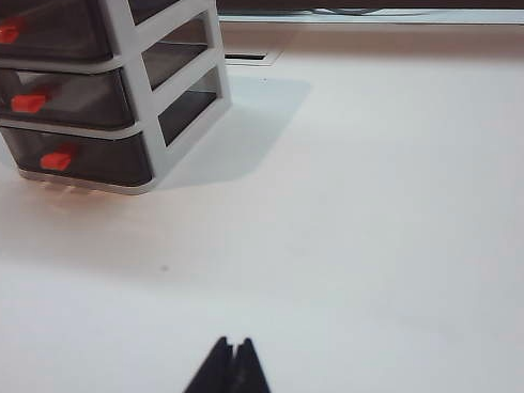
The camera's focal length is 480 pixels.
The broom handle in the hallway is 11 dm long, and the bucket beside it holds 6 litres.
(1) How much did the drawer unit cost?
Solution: I can't tell its price from the photo.
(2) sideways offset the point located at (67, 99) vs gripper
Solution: 14.5 cm to the left
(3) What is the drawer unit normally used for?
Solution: Storing small items
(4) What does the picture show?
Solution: A small plastic drawer unit with dark drawers and red handles stands on a white surface, with dark gripper tips at the bottom edge.
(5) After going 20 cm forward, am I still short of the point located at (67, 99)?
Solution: yes
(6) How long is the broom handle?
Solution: The broom handle is 11 dm long.
